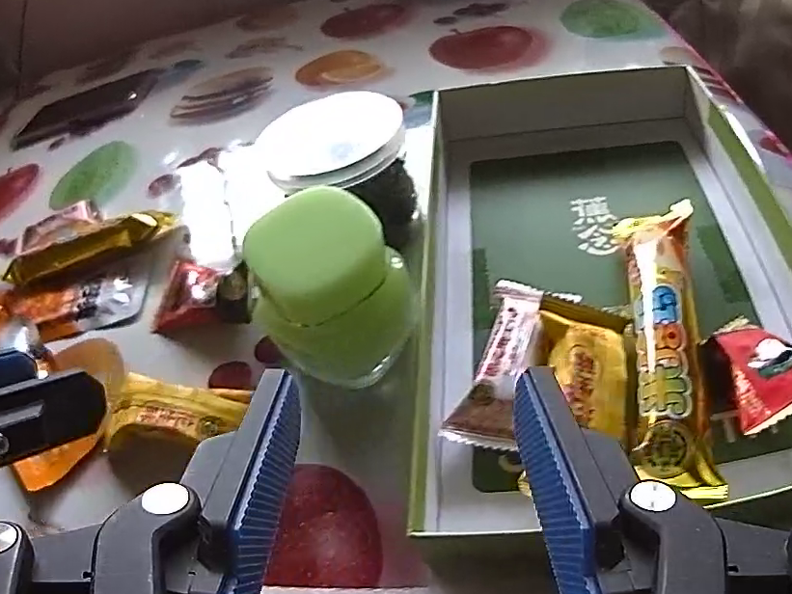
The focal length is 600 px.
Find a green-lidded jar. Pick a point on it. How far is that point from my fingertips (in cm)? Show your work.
Where the fingertips would meet: pixel (406, 393), depth ≈ 12.9 cm
Green-lidded jar: pixel (337, 297), depth ≈ 19.7 cm
Ahead = object depth - fingertip depth = 19.7 - 12.9 = 6.8 cm
Right of the fingertips ≈ -2.3 cm
Down from the fingertips ≈ -1.4 cm
Distance = √(ahead² + right² + down²) = √(6.8² + (-2.3)² + (-1.4)²) = 7.3 cm
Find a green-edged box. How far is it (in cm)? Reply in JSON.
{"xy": [535, 162], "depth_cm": 31.3}
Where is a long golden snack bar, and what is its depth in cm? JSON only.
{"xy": [669, 449], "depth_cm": 16.0}
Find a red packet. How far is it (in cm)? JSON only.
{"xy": [766, 375], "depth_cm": 16.1}
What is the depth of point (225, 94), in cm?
48.4
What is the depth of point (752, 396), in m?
0.159
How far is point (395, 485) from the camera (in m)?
0.196
